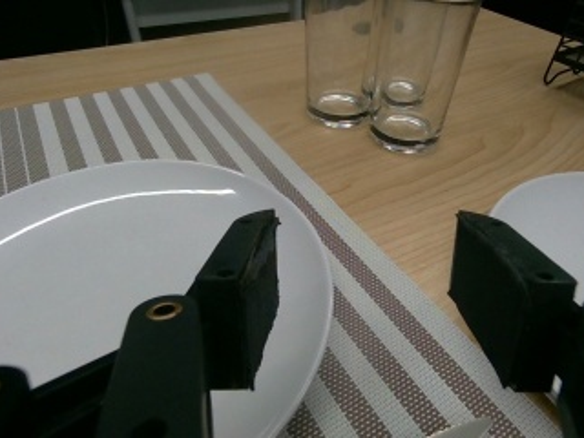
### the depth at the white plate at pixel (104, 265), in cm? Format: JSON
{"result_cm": 21.3}

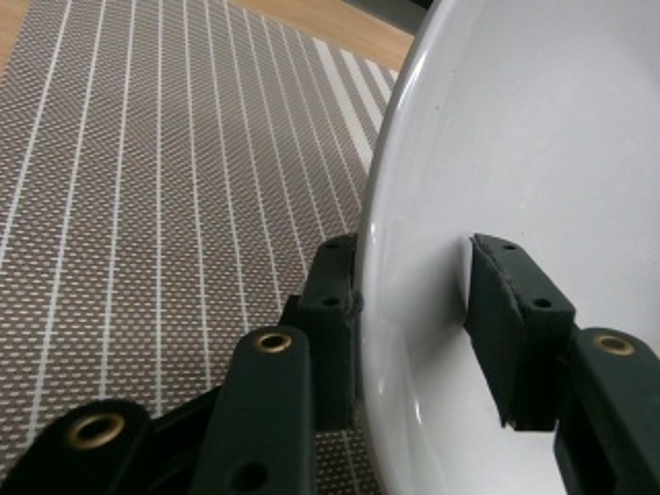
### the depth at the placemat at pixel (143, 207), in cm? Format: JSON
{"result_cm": 15.9}

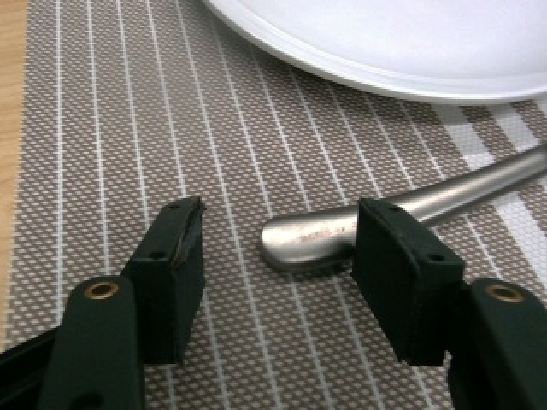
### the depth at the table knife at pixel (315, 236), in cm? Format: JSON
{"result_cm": 9.8}

